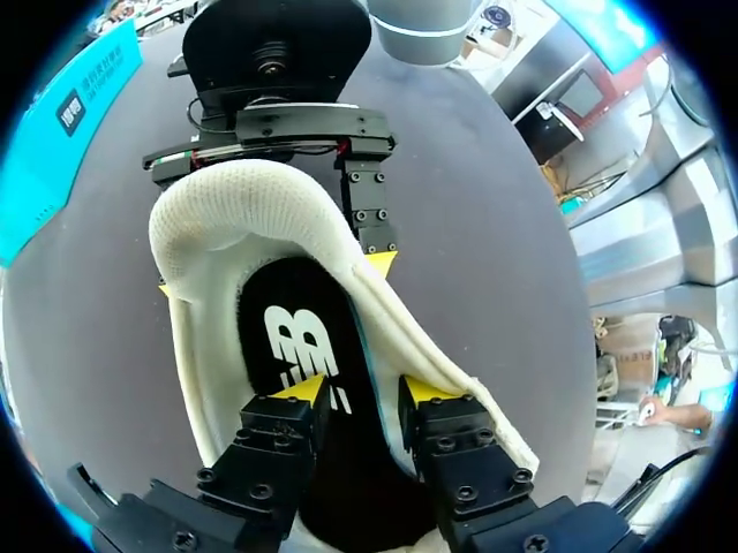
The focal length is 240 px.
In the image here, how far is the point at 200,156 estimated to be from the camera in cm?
8.7

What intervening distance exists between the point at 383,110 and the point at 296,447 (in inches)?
11.11

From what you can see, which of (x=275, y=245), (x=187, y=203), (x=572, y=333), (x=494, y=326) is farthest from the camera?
(x=572, y=333)

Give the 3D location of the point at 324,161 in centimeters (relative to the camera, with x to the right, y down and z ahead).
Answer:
(-3.4, -9.7, 17.8)

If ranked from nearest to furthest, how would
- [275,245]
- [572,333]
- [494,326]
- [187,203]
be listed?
[187,203] < [275,245] < [494,326] < [572,333]

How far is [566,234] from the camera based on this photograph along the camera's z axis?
0.261 m

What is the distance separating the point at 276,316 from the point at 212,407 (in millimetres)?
59

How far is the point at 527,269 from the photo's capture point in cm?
21.5

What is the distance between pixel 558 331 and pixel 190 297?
329 millimetres

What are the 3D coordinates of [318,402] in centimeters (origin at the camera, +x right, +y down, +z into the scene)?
(-2.0, 5.0, 9.2)

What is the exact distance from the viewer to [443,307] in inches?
6.96

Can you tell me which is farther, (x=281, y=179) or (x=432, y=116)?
(x=432, y=116)

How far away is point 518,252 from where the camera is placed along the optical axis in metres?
0.215

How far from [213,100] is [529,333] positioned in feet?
0.973

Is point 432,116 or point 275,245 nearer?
point 275,245

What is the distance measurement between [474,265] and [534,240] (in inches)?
4.41

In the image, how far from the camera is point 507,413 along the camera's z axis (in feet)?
0.570

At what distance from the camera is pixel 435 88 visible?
0.254m

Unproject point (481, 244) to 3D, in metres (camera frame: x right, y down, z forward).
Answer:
(0.104, -0.034, 0.201)

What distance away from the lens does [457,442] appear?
0.061m

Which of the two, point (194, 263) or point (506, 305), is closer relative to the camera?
point (194, 263)

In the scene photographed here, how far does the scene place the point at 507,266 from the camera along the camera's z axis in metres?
0.206
